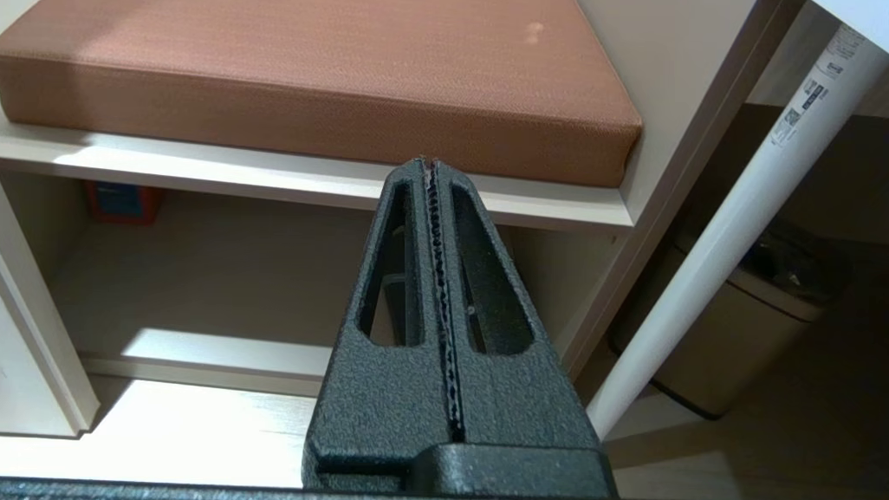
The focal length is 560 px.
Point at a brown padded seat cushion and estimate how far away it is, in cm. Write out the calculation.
Position in the image: (221, 38)
Edges: (21, 16), (619, 81)
Size in pixels = √((619 - 21)² + (81 - 16)²) = 602 px
Actual size ≈ 65.9 cm
Distance = focal length × actual size / size in pixels = 560 × 65.9 / 602 = 61.3 cm
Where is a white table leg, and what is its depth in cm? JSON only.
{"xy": [849, 66], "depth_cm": 38.1}
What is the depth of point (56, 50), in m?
0.558
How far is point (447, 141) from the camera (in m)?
0.591
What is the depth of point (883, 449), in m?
0.892
